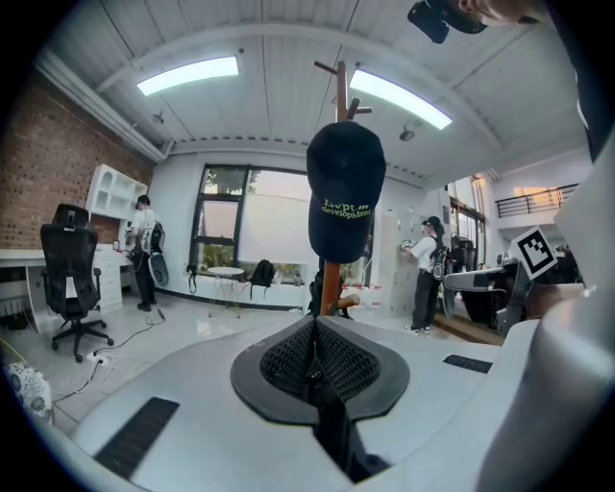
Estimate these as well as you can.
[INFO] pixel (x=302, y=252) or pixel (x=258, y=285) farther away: pixel (x=302, y=252)
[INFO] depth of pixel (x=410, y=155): 213 centimetres
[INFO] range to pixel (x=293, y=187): 268 centimetres
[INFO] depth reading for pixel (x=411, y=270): 218 centimetres
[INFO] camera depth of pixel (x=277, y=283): 240 centimetres
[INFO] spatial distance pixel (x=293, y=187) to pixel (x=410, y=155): 233 centimetres
